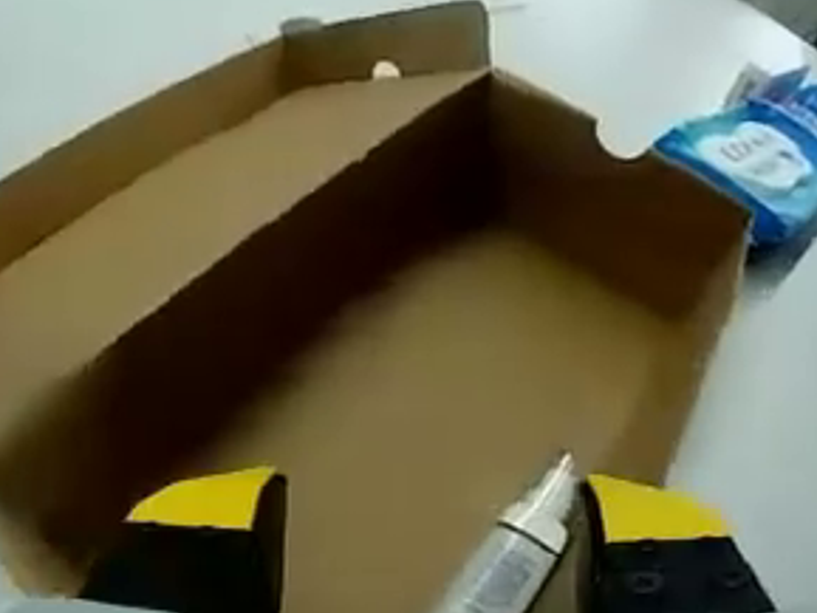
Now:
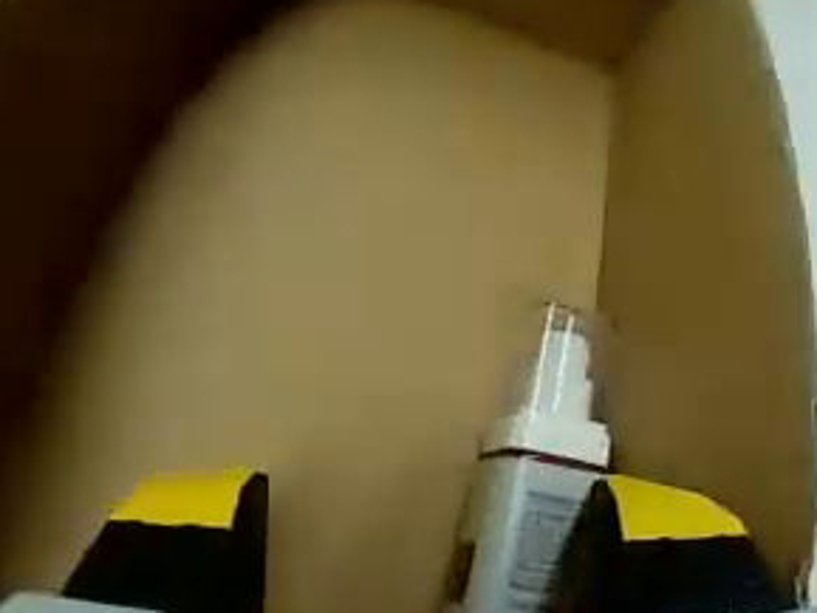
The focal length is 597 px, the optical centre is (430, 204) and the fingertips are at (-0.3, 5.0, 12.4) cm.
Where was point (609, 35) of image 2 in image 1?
[672, 290]
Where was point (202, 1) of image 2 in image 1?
[397, 224]
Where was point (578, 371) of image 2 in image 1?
[566, 494]
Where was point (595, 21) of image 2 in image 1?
[660, 279]
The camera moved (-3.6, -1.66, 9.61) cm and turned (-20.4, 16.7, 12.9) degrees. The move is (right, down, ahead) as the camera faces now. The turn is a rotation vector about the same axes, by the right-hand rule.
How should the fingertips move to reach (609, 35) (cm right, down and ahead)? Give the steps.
Match in image 1: (672, 290)
Lens distortion: too large to triangulate
Depth: about 22.0 cm
Right of the camera: about 7.0 cm
Down from the camera: about -6.6 cm
Offset = (right, down, depth) - fingertips = (7.0, -6.6, 22.0) - (-0.3, 5.0, 12.4) = (7.3, -11.6, 9.6) cm
If I closed now, would that point be between the fingertips? no
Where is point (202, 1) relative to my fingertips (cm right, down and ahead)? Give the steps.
Match in image 1: (397, 224)
Lens distortion: too large to triangulate
Depth: about 15.9 cm
Right of the camera: about -6.7 cm
Down from the camera: about -6.0 cm
Offset = (right, down, depth) - fingertips = (-6.7, -6.0, 15.9) - (-0.3, 5.0, 12.4) = (-6.4, -11.0, 3.5) cm
If I closed now, would that point be between the fingertips? no
